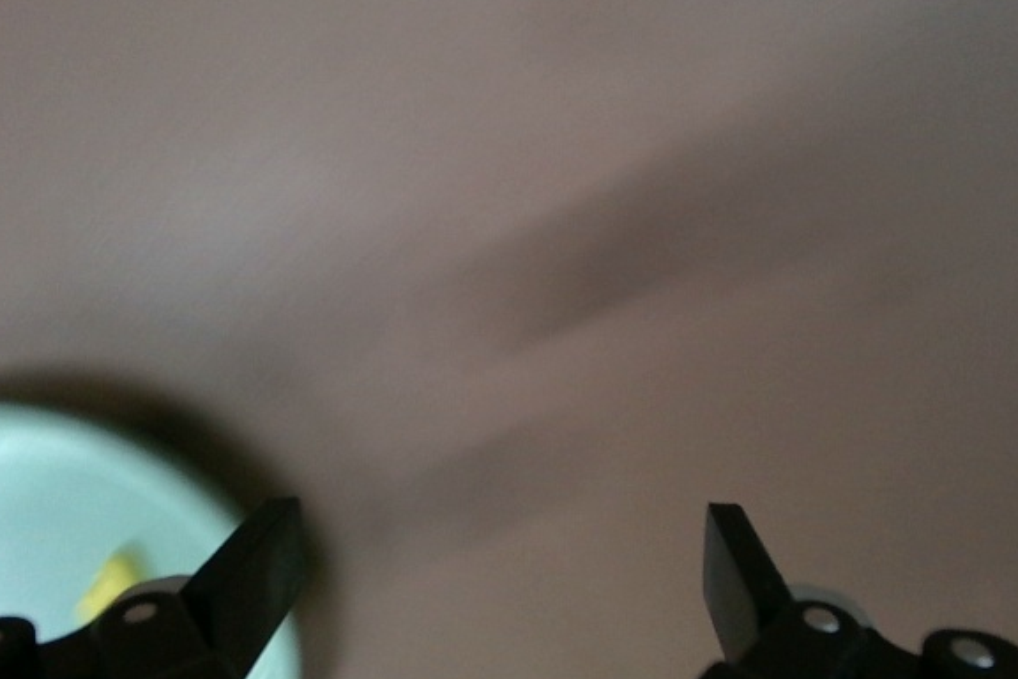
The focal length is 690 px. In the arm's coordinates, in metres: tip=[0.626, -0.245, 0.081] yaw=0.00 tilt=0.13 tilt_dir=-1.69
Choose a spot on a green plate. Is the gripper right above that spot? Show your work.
Green plate: at (46, 492)
Spot straight below the gripper: (523, 395)
Offset right in the picture ≈ -0.182 m
Offset up in the picture ≈ -0.034 m
Picture right, in the arm's axes = (cos(yaw), sin(yaw)) = (cos(0.00), sin(0.00)) = (1.000, 0.000)
Picture up, in the arm's axes = (-sin(yaw), cos(yaw)) = (0.000, 1.000)
Move = offset right × picture right + offset up × picture up = -0.182 × (1.000, 0.000) + (-0.034) × (0.000, 1.000) = (-0.182, -0.034) m
Target = tip + move = (0.626, -0.245) + (-0.182, -0.034) = (0.444, -0.279) m
Distance to move = √((-0.182)² + (-0.034)²) = 0.185 m
Lined up (within 0.02 m)? 0.185 ≥ 0.02, so no
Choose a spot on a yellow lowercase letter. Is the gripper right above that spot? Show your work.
Yellow lowercase letter: at (112, 580)
Spot straight below the gripper: (523, 395)
Offset right in the picture ≈ -0.161 m
Offset up in the picture ≈ -0.071 m
Picture right, in the arm's axes = (cos(yaw), sin(yaw)) = (cos(0.00), sin(0.00)) = (1.000, 0.000)
Picture up, in the arm's axes = (-sin(yaw), cos(yaw)) = (0.000, 1.000)
Move = offset right × picture right + offset up × picture up = -0.161 × (1.000, 0.000) + (-0.071) × (0.000, 1.000) = (-0.161, -0.071) m
Target = tip + move = (0.626, -0.245) + (-0.161, -0.071) = (0.465, -0.316) m
Distance to move = √((-0.161)² + (-0.071)²) = 0.176 m
Lined up (within 0.02 m)? 0.176 ≥ 0.02, so no
